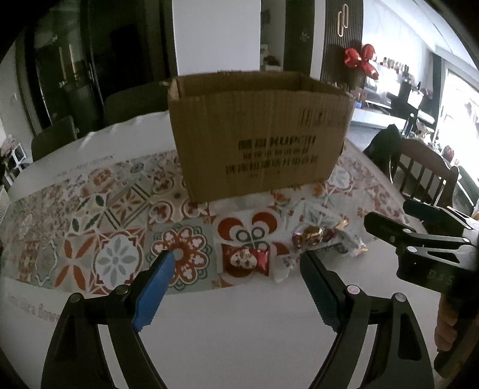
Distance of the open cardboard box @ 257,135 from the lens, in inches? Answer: 7.5 in.
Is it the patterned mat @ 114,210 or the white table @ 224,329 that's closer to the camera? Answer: The white table.
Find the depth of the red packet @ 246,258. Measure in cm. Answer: 18.0 cm.
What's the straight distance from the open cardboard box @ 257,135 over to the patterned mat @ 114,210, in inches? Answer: 9.6 in.
